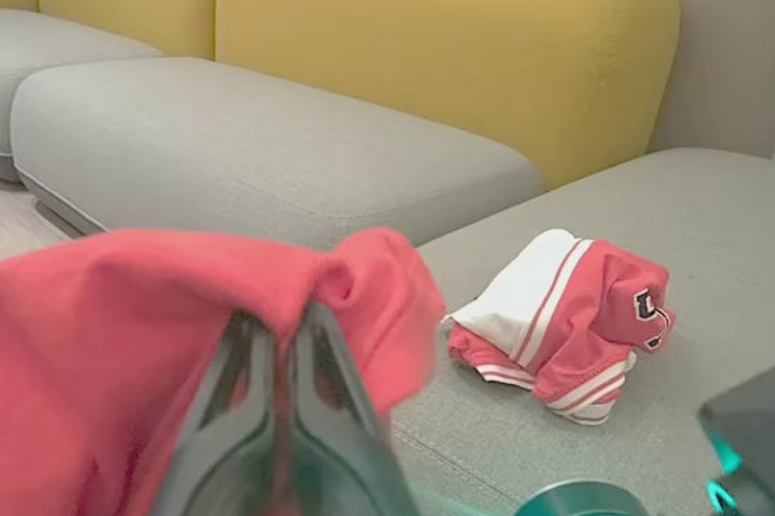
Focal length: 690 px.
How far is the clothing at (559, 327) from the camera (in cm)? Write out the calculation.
Actual size ≈ 12.5 cm
Edge pixels: (529, 389), (601, 242)
Size in the image = sqrt((601 - 529)^2 + (389 - 242)^2) = 164 px
Distance = focal length * actual size / size in the image = 690 * 12.5 / 164 = 52.6 cm
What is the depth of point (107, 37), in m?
2.04
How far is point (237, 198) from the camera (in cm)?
105.9
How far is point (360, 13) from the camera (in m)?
1.55
